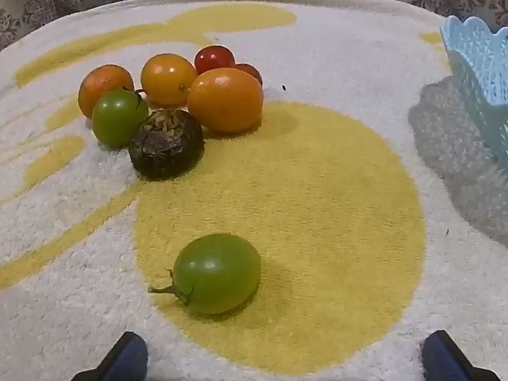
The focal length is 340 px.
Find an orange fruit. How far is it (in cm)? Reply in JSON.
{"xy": [225, 97], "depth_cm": 16.1}
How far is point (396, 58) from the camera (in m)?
0.236
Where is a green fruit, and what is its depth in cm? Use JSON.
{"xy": [217, 271], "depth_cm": 10.3}
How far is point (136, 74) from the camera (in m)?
0.231
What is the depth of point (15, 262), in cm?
12.8
